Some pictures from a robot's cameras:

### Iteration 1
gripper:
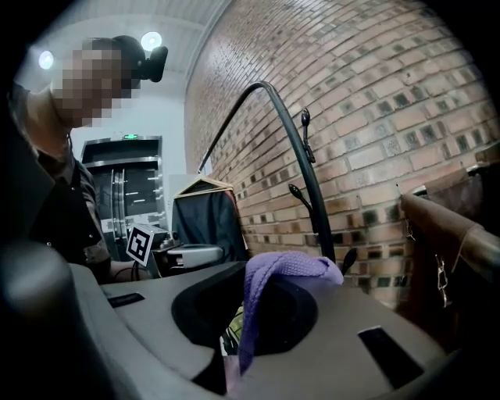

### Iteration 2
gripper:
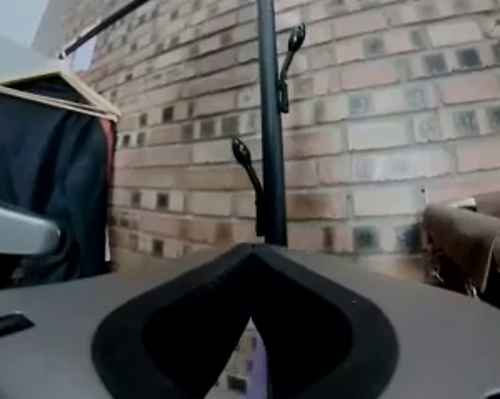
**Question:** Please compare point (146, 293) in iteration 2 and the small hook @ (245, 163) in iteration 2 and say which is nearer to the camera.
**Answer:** point (146, 293) in iteration 2

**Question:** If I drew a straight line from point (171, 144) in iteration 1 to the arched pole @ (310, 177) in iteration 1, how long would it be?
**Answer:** 121.8in

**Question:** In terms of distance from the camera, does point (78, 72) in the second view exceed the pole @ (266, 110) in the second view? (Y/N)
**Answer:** Y

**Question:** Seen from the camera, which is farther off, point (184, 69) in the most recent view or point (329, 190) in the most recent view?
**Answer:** point (184, 69) in the most recent view

